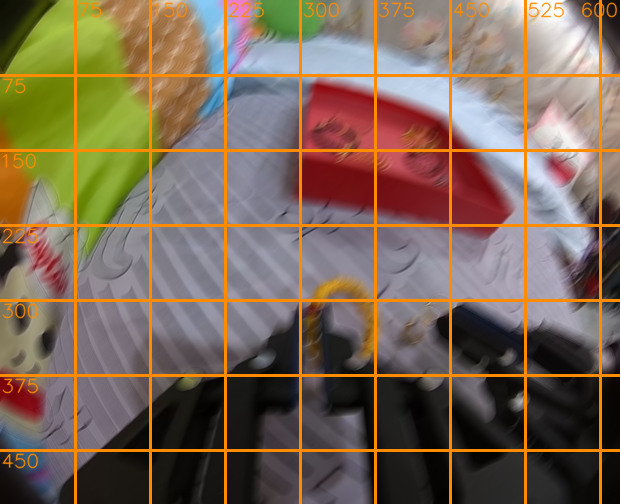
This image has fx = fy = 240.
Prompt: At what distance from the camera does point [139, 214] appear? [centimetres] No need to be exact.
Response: The range from the camera to point [139, 214] is 17 centimeters.

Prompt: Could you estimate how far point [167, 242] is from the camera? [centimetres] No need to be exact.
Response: From the look of it, point [167, 242] is 16 centimeters from the camera.

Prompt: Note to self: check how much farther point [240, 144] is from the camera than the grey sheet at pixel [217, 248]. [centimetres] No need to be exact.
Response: The depth of point [240, 144] exceeds that of the grey sheet at pixel [217, 248] by 8 centimeters.

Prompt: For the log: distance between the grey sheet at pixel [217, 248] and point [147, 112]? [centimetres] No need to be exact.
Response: The segment joining the grey sheet at pixel [217, 248] and point [147, 112] has a length of 18 centimeters.

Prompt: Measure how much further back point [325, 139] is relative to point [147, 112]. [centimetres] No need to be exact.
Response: With point [147, 112] set to zero depth, point [325, 139] sits at 9 centimeters.

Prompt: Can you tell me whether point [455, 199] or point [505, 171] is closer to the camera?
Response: Weighing point [455, 199] against point [505, 171] for camera distance, the nearer is point [455, 199].

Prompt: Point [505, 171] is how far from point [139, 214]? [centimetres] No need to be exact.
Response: The 3D distance between point [139, 214] and point [505, 171] comes to 64 centimeters.

